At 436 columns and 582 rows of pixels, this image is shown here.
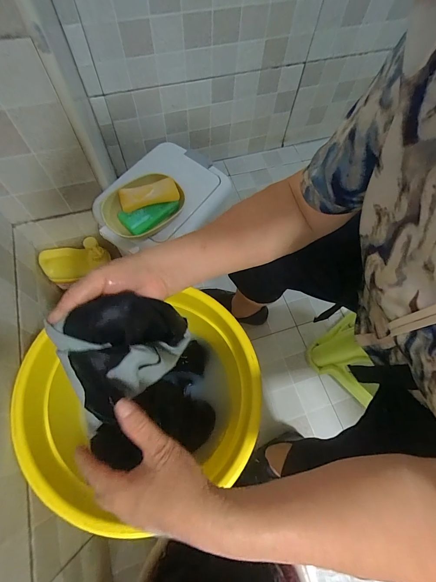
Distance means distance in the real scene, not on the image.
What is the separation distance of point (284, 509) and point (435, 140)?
30.4cm

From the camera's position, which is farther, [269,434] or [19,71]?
[269,434]

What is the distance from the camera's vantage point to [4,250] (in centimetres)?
54.2

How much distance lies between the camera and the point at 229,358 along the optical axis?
0.535 meters

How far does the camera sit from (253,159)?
45.12 inches

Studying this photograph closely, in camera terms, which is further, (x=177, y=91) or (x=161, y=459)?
(x=177, y=91)

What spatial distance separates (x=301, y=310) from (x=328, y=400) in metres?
0.254

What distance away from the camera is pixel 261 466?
0.630 meters

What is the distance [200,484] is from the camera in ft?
0.770

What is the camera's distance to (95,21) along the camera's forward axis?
66.2cm

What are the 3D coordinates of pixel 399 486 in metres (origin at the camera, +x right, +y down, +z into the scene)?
(0.155, 0.166, 0.244)

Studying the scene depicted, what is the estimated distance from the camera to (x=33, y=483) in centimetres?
37.9

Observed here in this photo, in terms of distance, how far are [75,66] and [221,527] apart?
967 mm

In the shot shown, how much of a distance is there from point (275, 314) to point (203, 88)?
710mm

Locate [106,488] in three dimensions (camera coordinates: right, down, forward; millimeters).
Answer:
(-97, 172, 249)

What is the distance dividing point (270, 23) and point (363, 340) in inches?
32.78

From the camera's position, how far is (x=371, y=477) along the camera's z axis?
0.250 m

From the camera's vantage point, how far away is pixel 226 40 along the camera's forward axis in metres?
0.763

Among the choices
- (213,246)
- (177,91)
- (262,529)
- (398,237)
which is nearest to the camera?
(262,529)

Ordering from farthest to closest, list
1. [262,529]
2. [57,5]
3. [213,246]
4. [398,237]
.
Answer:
[57,5]
[213,246]
[398,237]
[262,529]

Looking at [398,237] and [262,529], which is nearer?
[262,529]

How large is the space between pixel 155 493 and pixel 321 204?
0.324 m

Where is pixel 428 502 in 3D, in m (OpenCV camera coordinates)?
(0.174, 0.174, 0.236)
